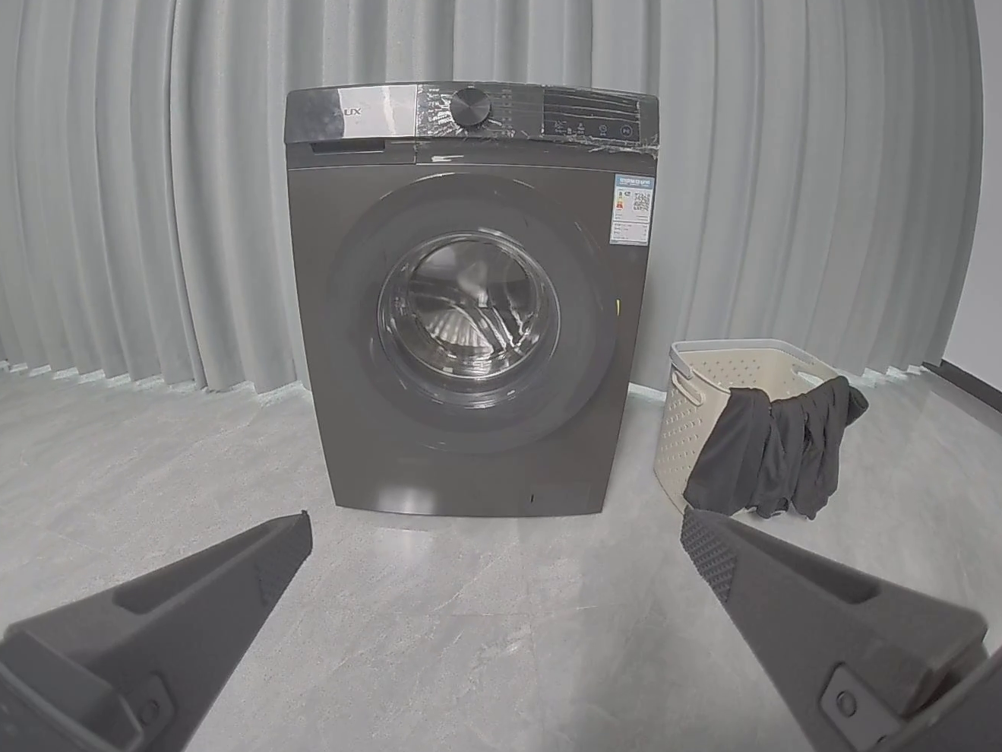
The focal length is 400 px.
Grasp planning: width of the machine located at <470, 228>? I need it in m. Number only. 0.59
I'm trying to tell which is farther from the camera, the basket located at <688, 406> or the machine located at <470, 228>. basket
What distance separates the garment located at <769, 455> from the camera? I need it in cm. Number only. 66
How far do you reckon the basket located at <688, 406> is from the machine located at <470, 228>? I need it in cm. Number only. 60
